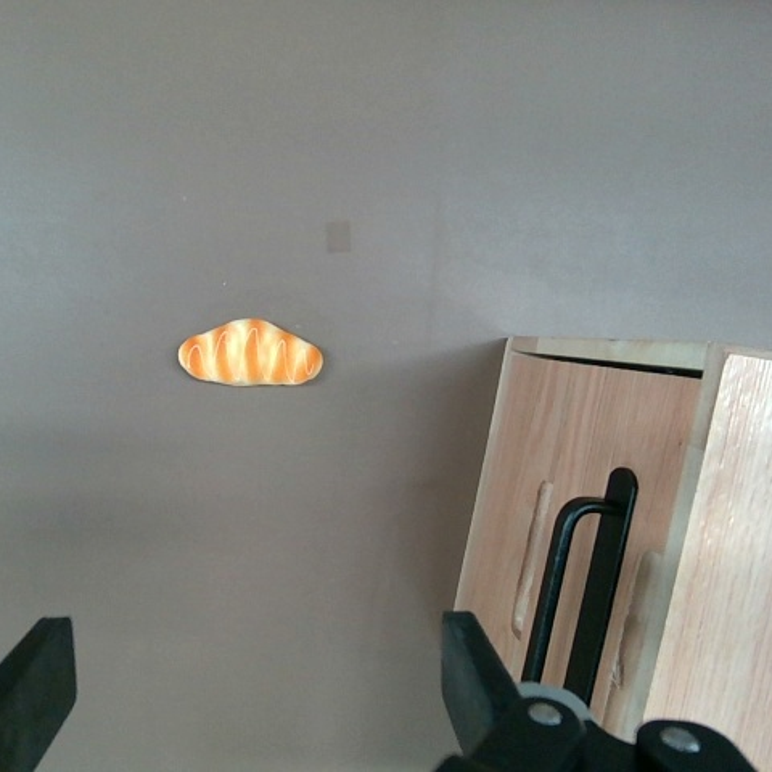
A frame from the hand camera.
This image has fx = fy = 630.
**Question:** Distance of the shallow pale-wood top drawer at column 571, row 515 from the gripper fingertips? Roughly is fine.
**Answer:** 26 cm

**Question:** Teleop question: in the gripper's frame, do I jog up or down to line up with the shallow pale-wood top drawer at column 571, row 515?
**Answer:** down

